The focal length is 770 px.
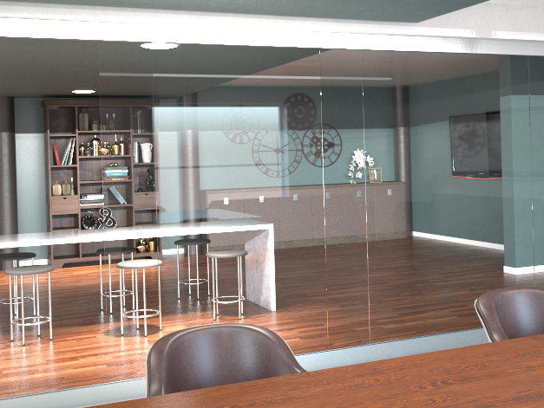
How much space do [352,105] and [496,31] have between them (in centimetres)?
112

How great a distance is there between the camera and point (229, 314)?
435 cm

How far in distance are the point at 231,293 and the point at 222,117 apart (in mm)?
981

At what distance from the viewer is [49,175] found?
9.13m

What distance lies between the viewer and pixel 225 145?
4.30m

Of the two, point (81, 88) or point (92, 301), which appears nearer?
point (92, 301)

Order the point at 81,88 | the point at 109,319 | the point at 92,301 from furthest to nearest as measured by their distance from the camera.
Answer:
1. the point at 81,88
2. the point at 92,301
3. the point at 109,319

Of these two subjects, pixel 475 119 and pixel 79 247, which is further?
pixel 79 247

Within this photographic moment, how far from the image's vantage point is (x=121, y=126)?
13.4ft

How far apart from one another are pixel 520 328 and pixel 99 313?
4483mm

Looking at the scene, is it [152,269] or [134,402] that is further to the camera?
[152,269]

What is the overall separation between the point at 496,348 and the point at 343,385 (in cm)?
52

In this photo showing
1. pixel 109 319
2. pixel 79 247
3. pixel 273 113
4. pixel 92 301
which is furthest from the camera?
pixel 79 247

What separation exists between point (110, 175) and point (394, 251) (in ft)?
5.81

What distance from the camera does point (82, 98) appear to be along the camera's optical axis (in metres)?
9.71

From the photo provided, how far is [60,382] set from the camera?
4523 millimetres

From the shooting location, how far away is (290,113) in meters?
4.43

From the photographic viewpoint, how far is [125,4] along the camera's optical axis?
3.87 m

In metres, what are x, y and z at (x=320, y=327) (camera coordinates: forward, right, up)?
(4.56, 0.29, -0.72)

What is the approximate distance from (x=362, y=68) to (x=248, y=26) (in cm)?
79

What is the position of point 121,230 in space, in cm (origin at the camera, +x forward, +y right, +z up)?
(412, -79, -14)

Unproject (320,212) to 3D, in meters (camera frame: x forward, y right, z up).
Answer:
(4.53, 0.29, -0.05)

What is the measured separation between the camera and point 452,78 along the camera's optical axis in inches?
190
